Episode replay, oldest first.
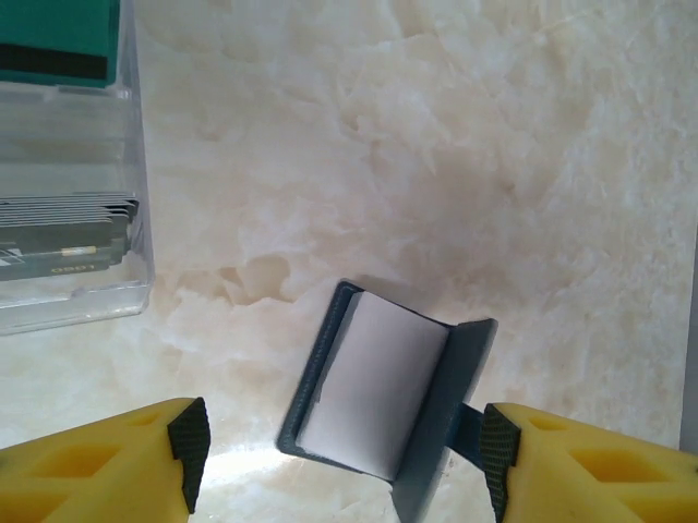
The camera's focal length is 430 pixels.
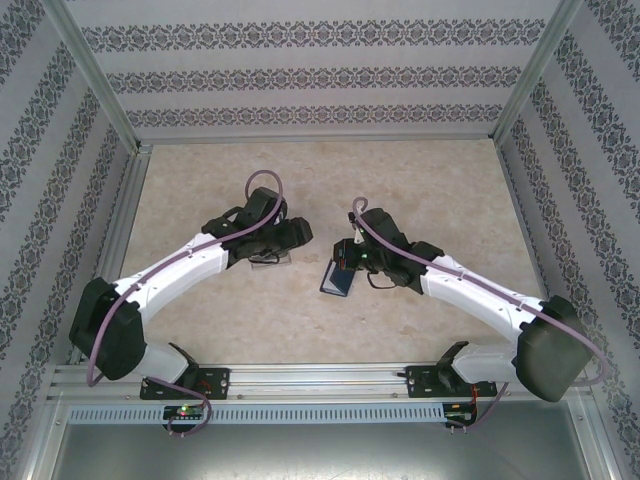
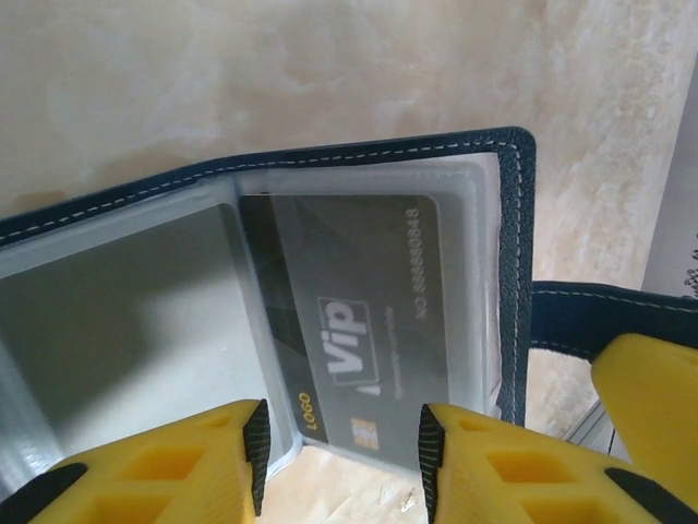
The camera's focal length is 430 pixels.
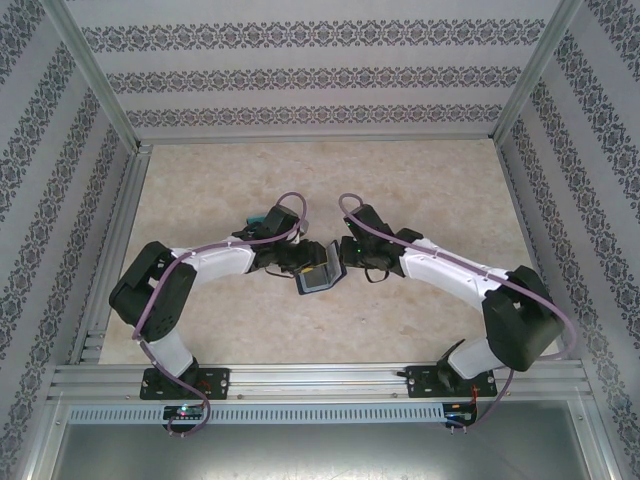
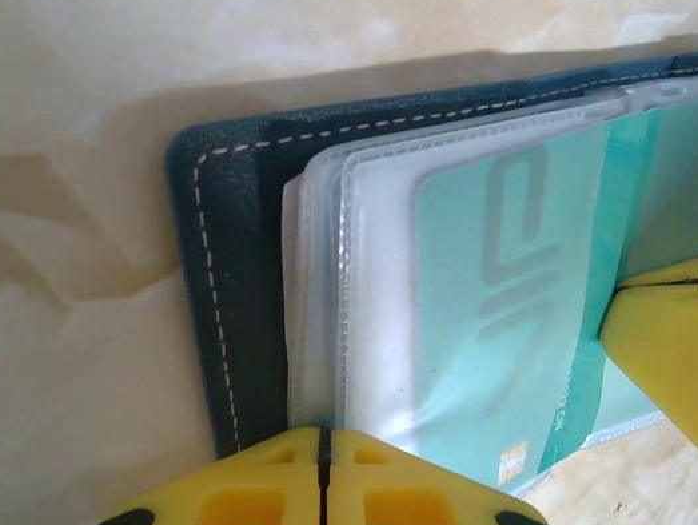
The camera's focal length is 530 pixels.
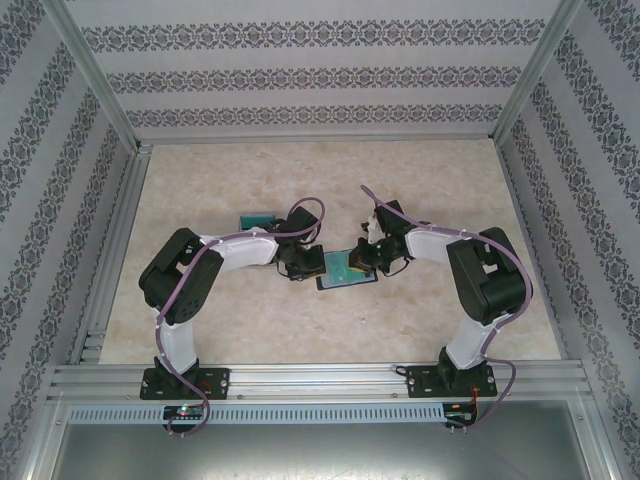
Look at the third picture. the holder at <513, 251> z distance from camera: 4.0 inches.
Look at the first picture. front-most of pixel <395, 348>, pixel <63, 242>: Pixel <63, 242>.
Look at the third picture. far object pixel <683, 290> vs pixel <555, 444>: Pixel <683, 290>.
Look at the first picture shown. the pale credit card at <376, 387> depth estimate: 9.6 inches.
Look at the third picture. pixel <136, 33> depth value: 3.8 inches.
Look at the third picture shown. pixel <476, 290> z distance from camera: 3.7 inches.
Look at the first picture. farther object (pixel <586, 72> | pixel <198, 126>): Pixel <586, 72>.
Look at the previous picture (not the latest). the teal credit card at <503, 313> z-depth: 4.0 inches.
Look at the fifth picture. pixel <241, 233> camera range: 2.9 inches.
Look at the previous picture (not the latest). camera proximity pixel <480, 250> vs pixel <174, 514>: Pixel <174, 514>.
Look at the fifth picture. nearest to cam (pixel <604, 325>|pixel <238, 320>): Pixel <238, 320>.
